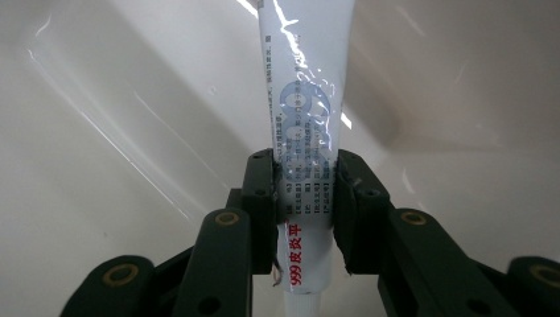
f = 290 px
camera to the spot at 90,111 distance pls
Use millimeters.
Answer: 193 mm
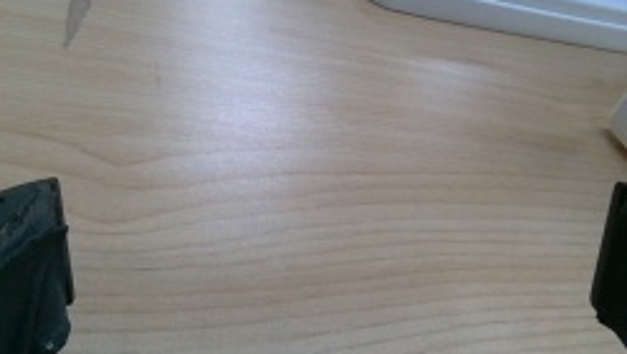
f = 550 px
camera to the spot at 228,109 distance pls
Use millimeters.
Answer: 203 mm
